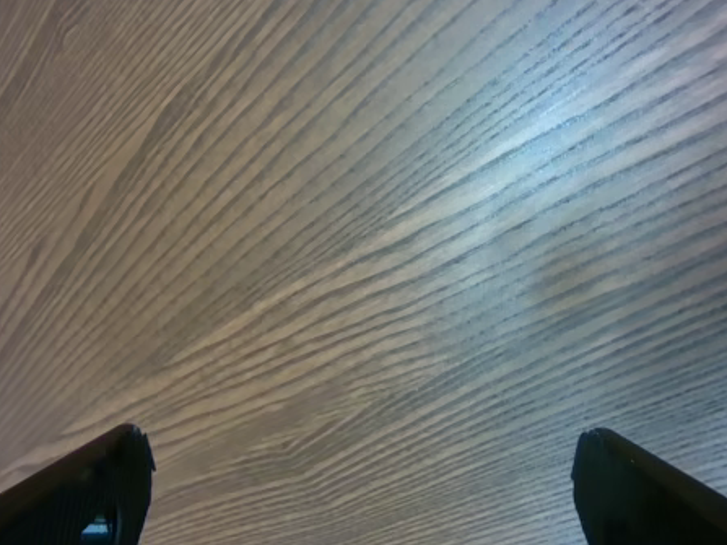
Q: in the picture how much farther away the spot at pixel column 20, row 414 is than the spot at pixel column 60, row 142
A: roughly 7.8cm
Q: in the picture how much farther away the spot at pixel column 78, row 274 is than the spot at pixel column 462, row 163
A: roughly 12.8cm
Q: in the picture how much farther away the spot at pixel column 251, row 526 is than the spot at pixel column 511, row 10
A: roughly 11.6cm
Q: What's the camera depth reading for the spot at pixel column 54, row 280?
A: roughly 36.0cm
